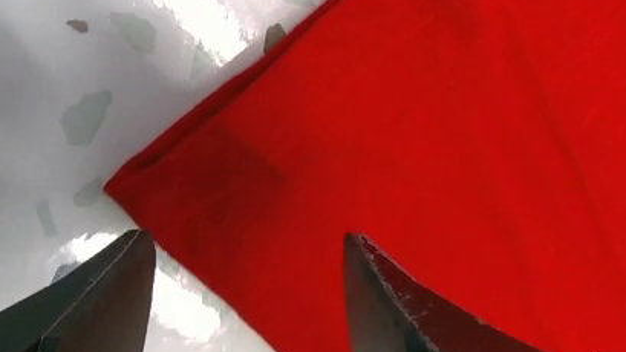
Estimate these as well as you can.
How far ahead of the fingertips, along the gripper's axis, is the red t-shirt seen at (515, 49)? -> ~69 millimeters.
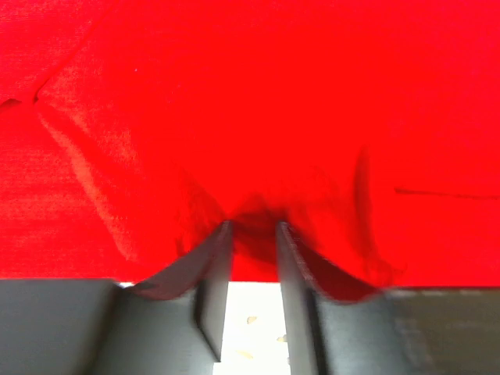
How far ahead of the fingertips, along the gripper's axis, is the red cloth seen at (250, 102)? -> ~39 millimeters.
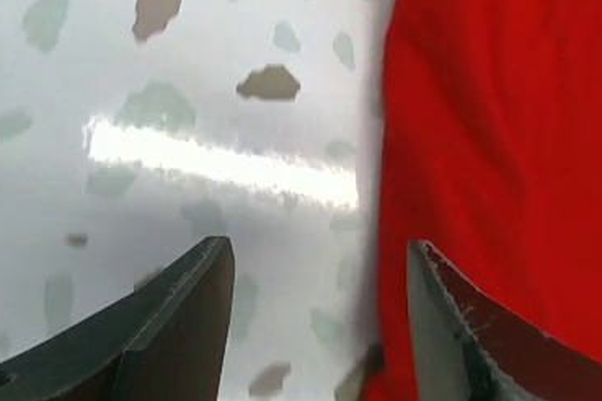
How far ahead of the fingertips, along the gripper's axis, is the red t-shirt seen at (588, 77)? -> ~102 millimeters.
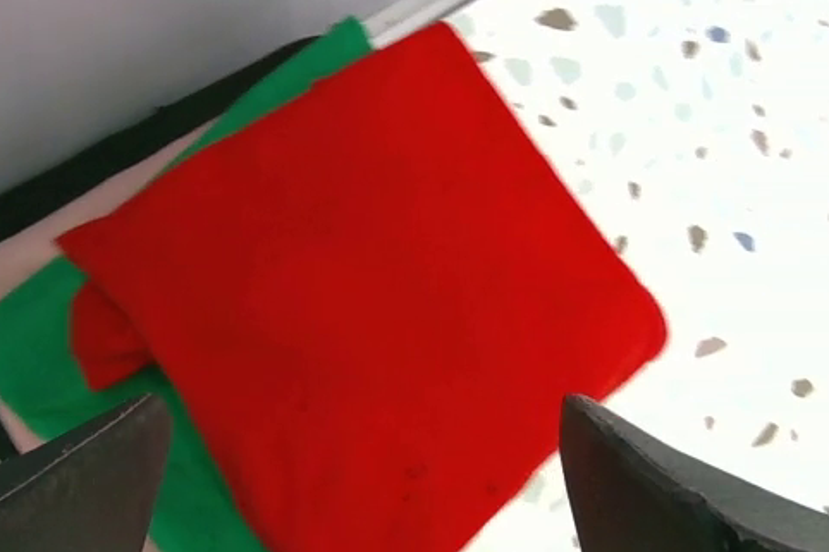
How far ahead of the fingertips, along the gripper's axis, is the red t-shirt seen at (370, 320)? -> ~105 millimeters.
